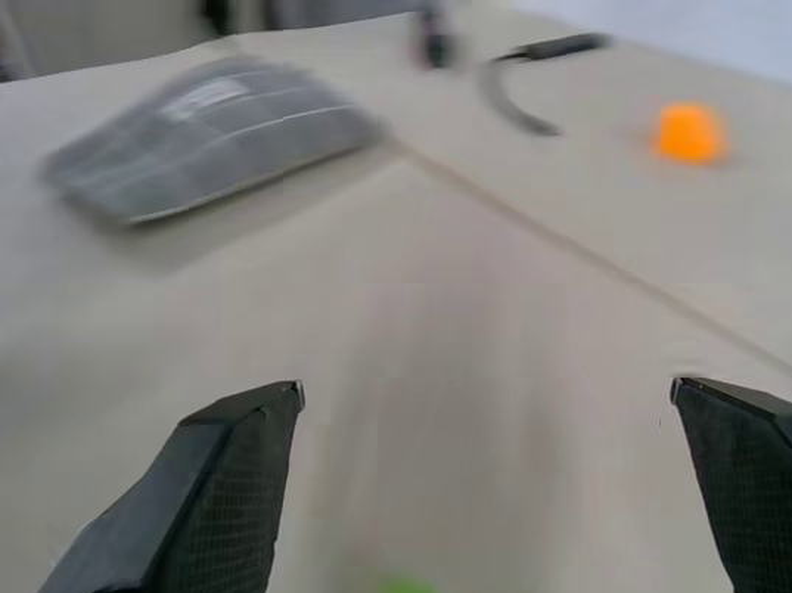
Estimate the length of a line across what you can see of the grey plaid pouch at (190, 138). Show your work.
Real span ≈ 17.0 cm
Opposite edges: (57, 187), (328, 89)
Span in the image = √((328 − 57)² + (187 − 89)²) = 288 px
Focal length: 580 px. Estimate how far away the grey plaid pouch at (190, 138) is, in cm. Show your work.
Depth = focal length × real span / span in the image = 580 × 17.0 / 288 = 34.2 cm
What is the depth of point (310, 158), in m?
0.36
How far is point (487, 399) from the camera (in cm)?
23.0
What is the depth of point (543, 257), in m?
0.31
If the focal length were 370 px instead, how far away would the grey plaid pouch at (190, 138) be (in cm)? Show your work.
Depth = focal length × real span / span in the image = 370 × 17.0 / 288 = 21.8 cm
